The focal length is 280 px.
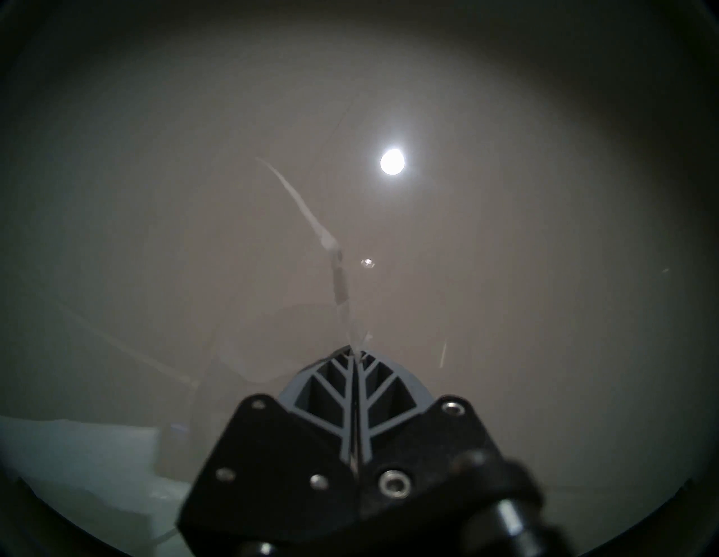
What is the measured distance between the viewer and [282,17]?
64.0 centimetres

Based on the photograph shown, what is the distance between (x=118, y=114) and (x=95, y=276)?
355 mm

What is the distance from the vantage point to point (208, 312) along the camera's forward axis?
0.854 feet

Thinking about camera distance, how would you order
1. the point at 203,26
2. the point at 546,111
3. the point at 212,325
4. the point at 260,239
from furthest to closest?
the point at 203,26 > the point at 546,111 > the point at 260,239 > the point at 212,325

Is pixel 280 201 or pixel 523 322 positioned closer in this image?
pixel 523 322

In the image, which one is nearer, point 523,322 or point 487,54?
point 523,322

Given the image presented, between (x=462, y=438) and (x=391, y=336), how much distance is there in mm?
205

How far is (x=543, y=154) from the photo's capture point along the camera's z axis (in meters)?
0.443

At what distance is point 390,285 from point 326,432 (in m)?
0.229

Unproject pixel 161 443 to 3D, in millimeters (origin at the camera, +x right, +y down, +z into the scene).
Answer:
(-166, 144, 201)

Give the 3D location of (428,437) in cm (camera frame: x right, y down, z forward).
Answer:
(1.8, 4.0, 6.4)

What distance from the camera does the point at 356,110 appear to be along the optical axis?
0.437 m

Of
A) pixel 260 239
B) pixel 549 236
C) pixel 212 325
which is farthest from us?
pixel 549 236

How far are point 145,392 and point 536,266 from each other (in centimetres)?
44.7

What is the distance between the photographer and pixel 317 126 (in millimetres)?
410

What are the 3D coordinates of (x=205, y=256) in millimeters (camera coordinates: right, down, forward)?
(-164, -22, 289)

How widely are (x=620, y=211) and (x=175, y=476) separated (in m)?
0.721

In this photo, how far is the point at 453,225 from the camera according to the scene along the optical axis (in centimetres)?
34.2

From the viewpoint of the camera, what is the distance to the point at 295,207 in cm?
33.1

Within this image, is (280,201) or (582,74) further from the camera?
(582,74)

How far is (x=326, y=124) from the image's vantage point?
1.354 feet

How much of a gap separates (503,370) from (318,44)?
2.397 feet

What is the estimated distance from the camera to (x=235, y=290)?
0.274 metres
